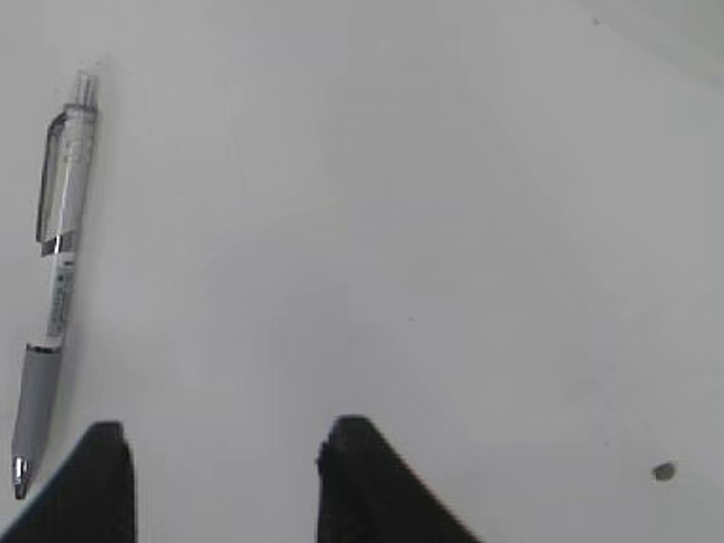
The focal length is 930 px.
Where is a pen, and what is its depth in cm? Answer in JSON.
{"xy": [72, 131], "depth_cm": 31.2}
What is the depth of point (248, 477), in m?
0.32
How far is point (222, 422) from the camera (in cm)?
32.2
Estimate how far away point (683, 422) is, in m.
0.30
